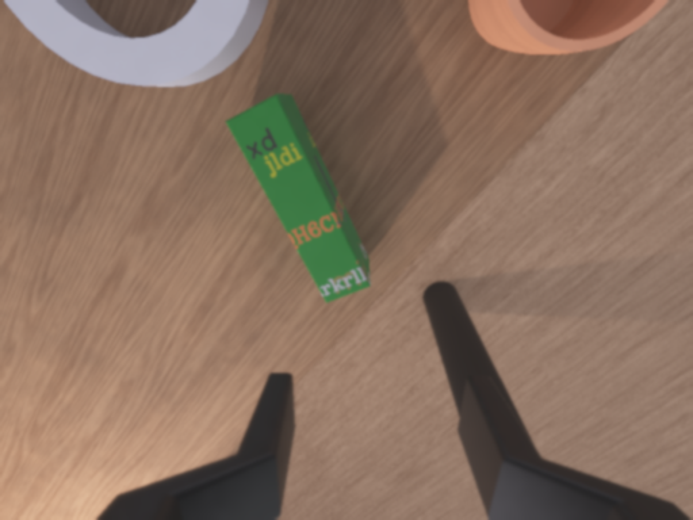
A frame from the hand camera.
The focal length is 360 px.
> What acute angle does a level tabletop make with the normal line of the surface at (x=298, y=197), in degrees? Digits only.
90
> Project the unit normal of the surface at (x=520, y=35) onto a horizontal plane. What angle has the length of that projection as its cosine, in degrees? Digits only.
2
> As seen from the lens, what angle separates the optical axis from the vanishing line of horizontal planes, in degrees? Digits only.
65
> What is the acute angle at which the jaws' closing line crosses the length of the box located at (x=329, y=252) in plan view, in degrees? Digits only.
64
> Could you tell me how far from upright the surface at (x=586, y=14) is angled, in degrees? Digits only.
8
